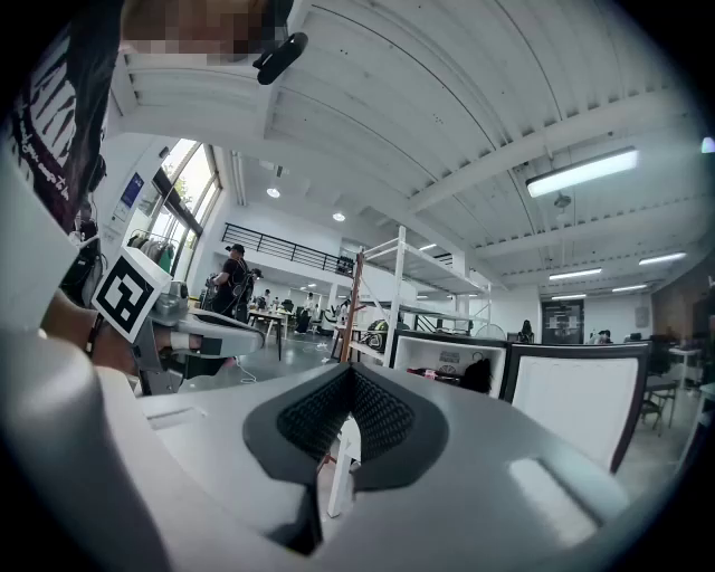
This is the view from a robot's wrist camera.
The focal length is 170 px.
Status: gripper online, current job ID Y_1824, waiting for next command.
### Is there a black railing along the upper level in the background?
Yes, a black railing runs along the upper level.

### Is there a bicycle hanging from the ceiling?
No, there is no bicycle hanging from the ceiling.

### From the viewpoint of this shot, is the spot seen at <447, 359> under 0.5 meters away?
no

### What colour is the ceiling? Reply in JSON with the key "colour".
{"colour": "white"}

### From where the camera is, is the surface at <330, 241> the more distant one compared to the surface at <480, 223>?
yes

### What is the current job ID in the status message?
The current job ID is Y_1824.

